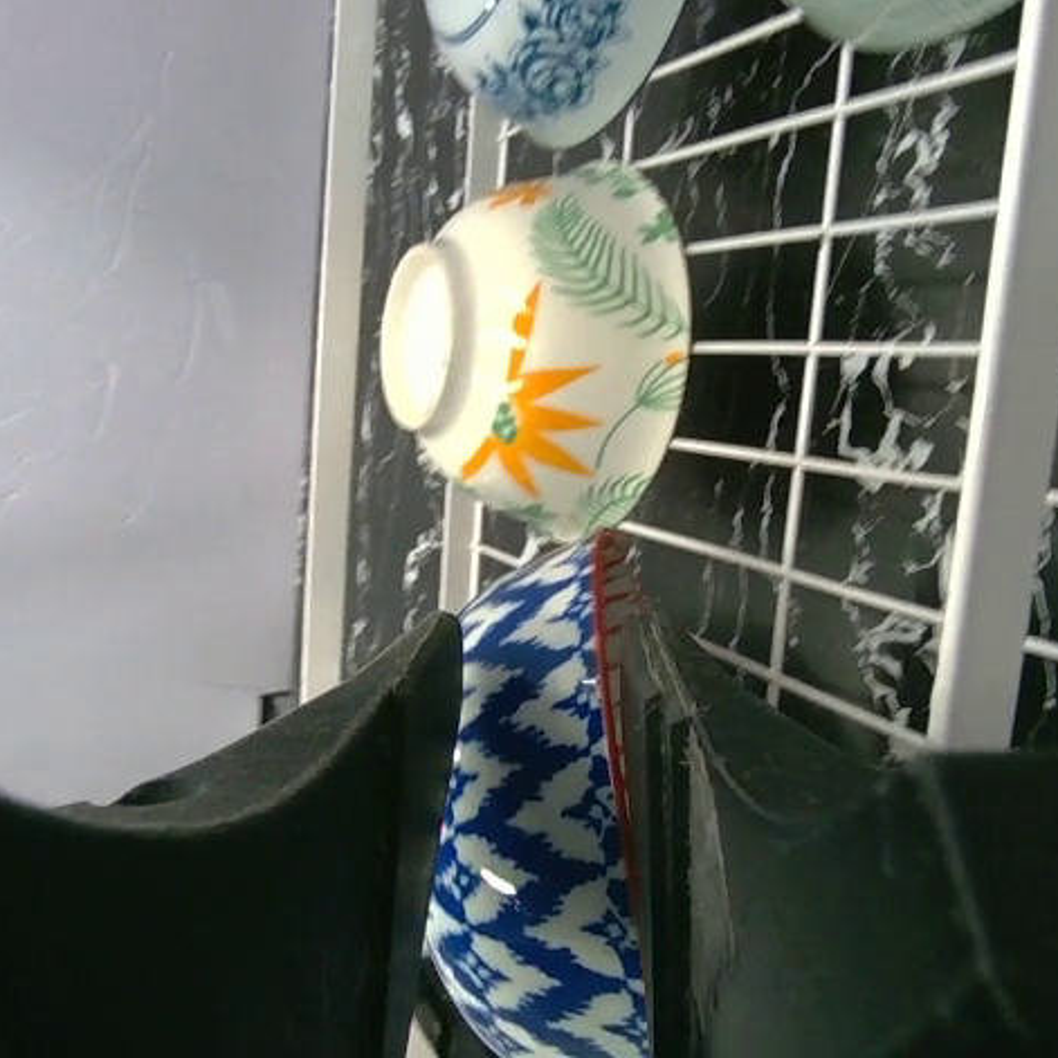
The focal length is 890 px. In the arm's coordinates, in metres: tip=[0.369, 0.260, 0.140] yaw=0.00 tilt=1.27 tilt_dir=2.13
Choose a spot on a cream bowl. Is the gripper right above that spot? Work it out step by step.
Cream bowl: at (535, 322)
Spot straight below the gripper: (558, 626)
Offset right in the image ≈ -0.072 m
Offset up in the image ≈ 0.077 m
Image right, in the arm's axes = (cos(yaw), sin(yaw)) = (cos(0.00), sin(0.00)) = (1.000, 0.000)
Image up, in the arm's axes = (-sin(yaw), cos(yaw)) = (0.000, 1.000)
Move = offset right × image right + offset up × image up = -0.072 × (1.000, 0.000) + 0.077 × (0.000, 1.000) = (-0.072, 0.077) m
New position = tip + move = (0.369, 0.260) + (-0.072, 0.077) = (0.297, 0.337) m
Distance to move = √((-0.072)² + 0.077²) = 0.105 m
Lined up (within 0.02 m)? 0.105 ≥ 0.02, so no
